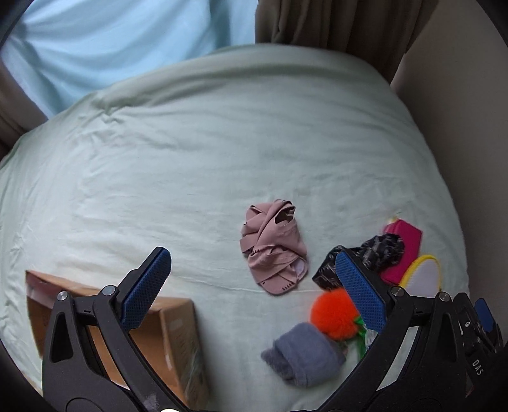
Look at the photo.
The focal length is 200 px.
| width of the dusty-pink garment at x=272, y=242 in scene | 6.9 centimetres. |
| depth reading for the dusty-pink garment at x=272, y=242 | 22.9 centimetres. |
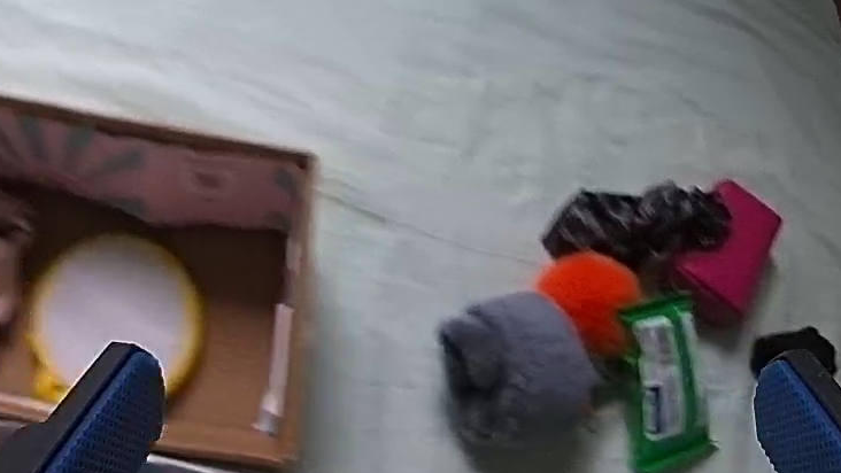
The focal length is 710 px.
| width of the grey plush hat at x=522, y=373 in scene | 8.3 centimetres. |
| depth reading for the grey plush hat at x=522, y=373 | 37.8 centimetres. |
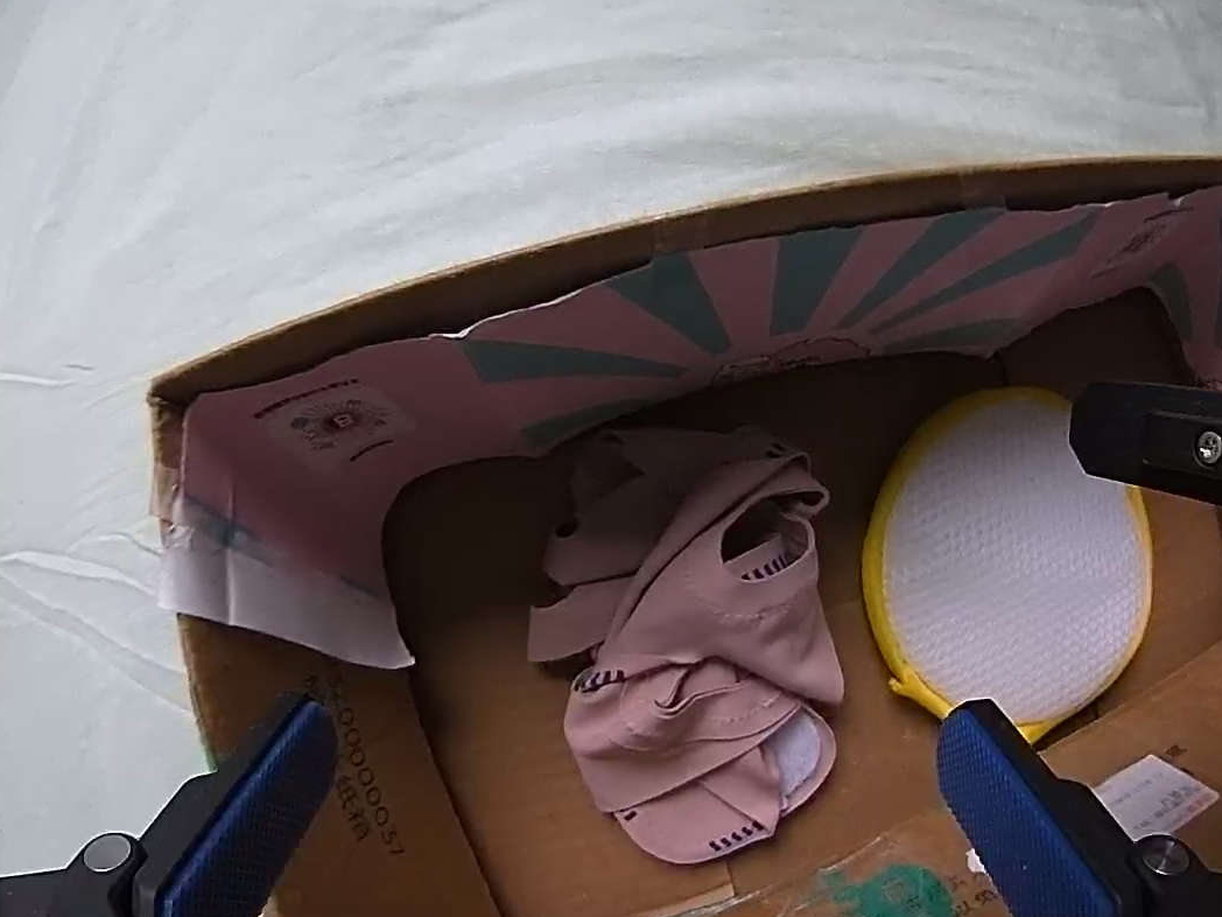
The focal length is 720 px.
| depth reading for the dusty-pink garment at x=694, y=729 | 18.2 centimetres. |
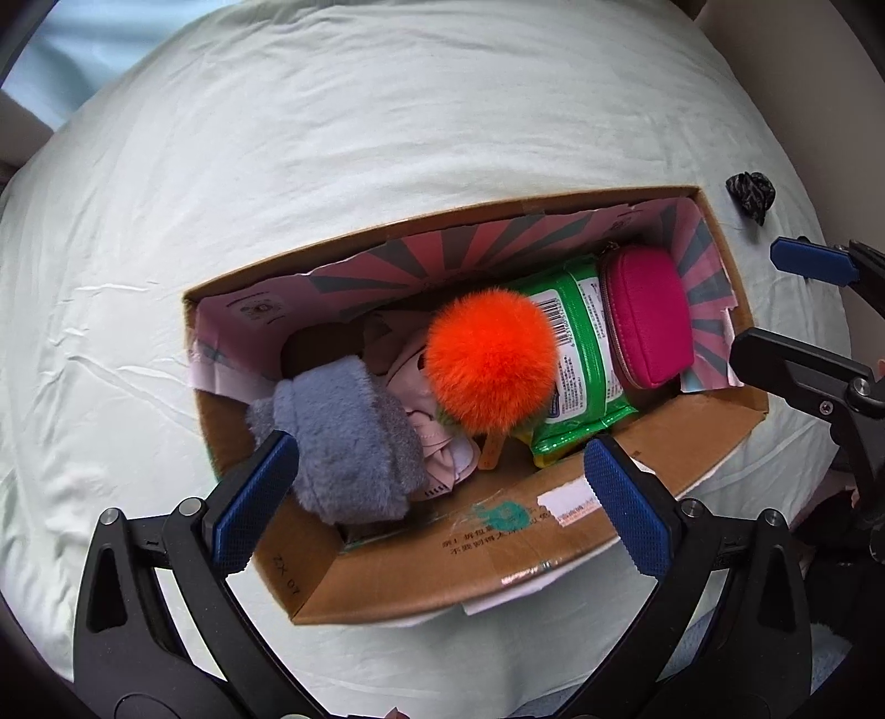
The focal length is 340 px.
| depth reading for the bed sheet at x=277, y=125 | 24.5 centimetres. |
